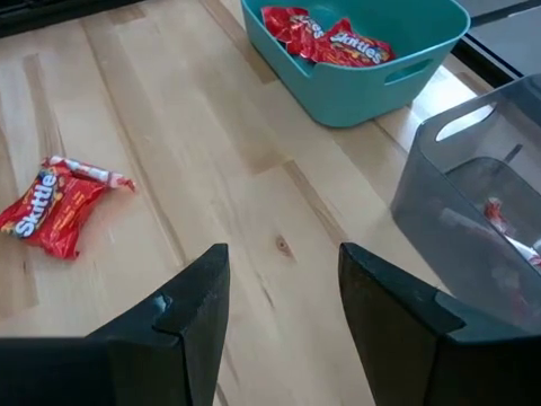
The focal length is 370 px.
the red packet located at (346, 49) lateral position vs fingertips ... 3 in to the right
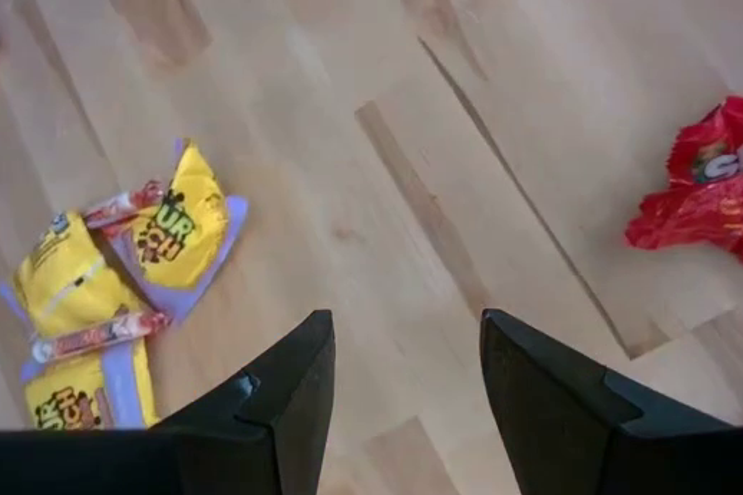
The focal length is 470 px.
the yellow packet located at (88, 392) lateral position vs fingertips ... 6 in to the left
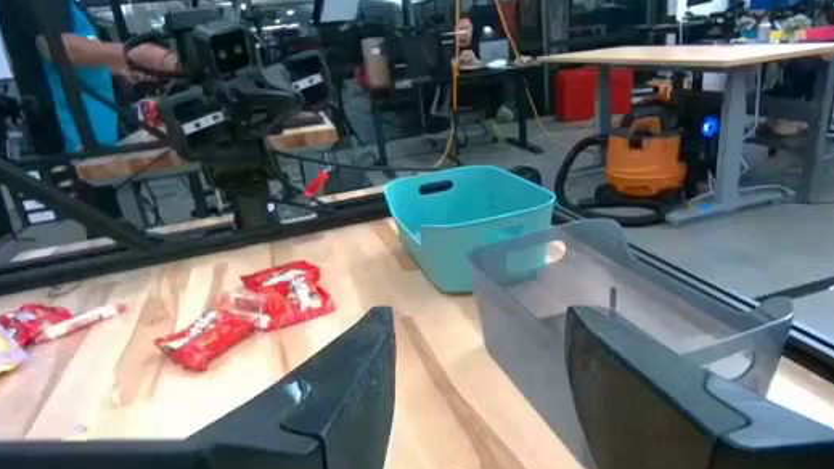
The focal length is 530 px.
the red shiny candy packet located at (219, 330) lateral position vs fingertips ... 8 in to the left
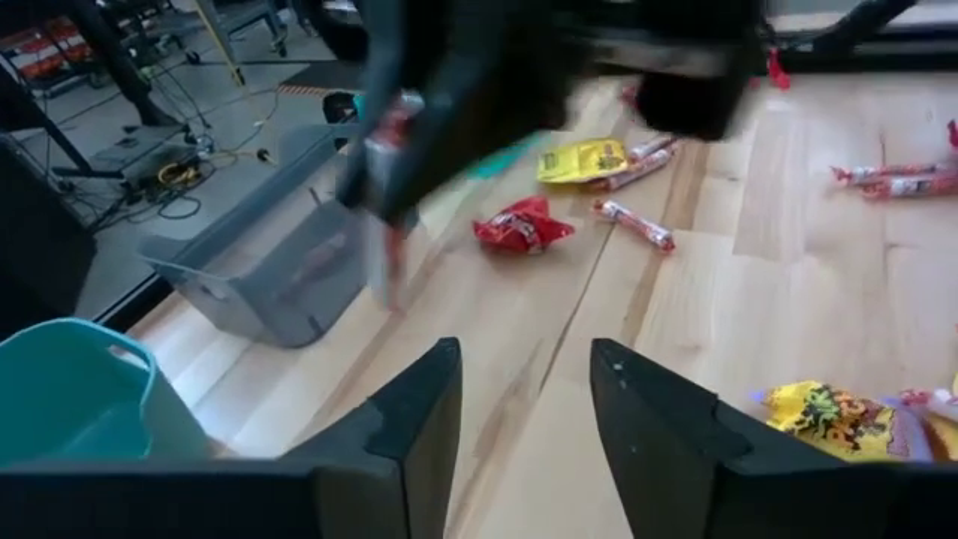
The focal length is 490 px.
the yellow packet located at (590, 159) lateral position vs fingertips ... 3 in to the right
